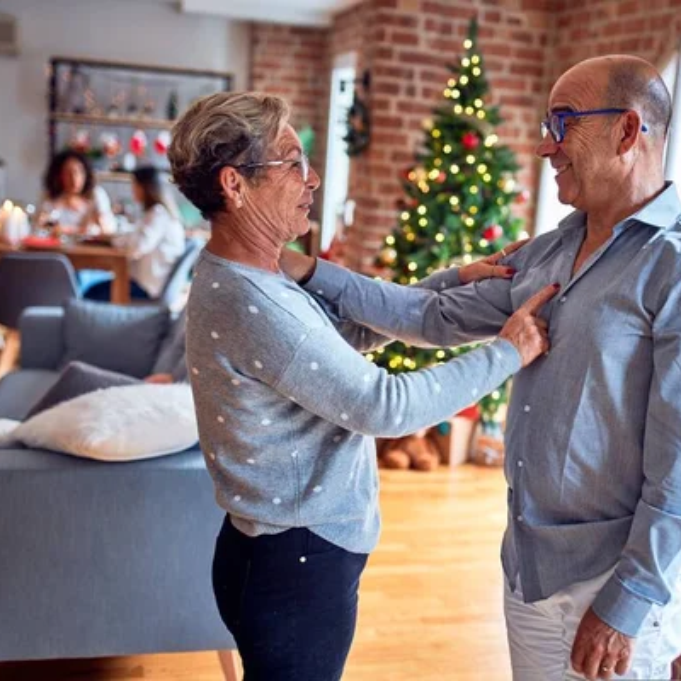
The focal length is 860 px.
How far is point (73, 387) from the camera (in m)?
2.809
